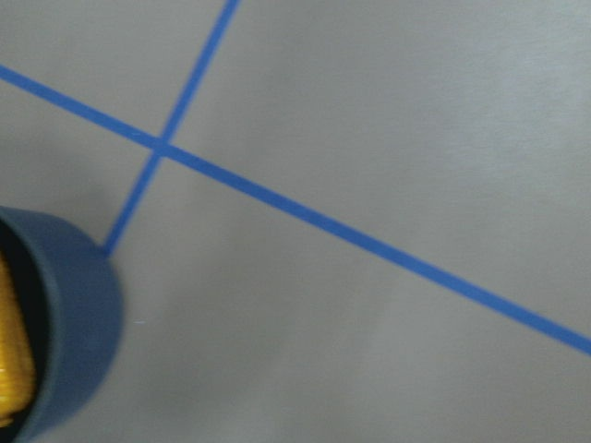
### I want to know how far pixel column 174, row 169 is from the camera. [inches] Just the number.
12.6

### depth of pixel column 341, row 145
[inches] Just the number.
12.1

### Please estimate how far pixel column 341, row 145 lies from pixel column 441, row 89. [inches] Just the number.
3.2

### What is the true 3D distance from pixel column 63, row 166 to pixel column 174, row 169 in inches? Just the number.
3.5

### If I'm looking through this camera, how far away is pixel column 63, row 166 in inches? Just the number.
12.9

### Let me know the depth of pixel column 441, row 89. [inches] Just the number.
11.9

